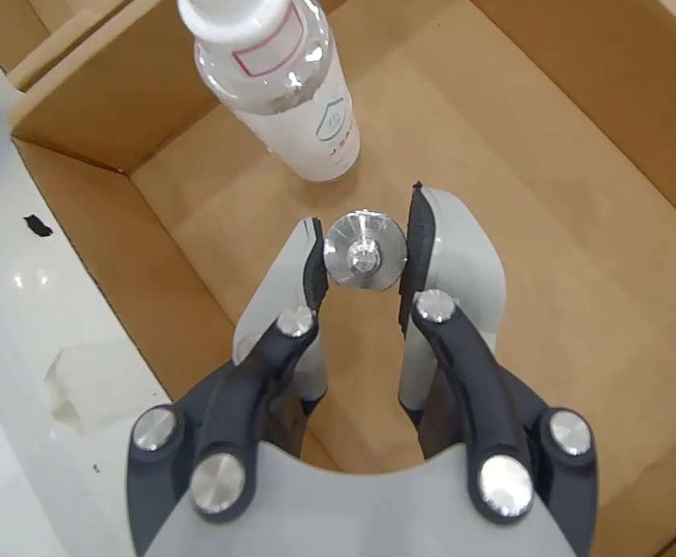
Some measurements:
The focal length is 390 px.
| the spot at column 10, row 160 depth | 8.9 inches |
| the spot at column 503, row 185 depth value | 6.9 inches |
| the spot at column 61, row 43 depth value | 5.7 inches |
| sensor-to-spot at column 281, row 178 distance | 7.7 inches |
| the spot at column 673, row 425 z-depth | 6.5 inches |
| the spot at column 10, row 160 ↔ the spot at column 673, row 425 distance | 14.8 inches |
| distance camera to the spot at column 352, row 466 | 7.5 inches |
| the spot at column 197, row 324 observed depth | 6.9 inches |
